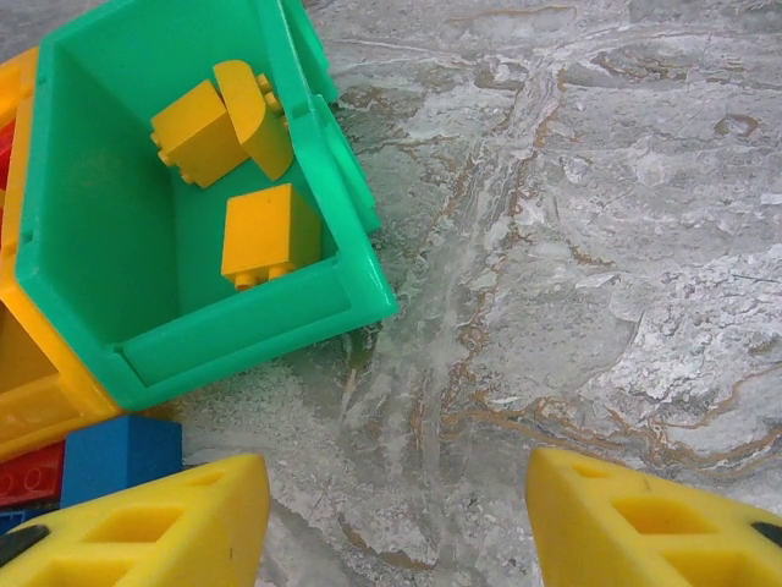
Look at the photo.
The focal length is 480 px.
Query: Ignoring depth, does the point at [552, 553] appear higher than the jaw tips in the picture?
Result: No.
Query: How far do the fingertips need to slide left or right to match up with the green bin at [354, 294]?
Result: Roughly 0.6 in left.
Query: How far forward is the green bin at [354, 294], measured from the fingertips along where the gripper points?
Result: The green bin at [354, 294]: 3.4 in.
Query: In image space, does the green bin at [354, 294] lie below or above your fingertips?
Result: In the photo, the green bin at [354, 294] is above the fingertips.
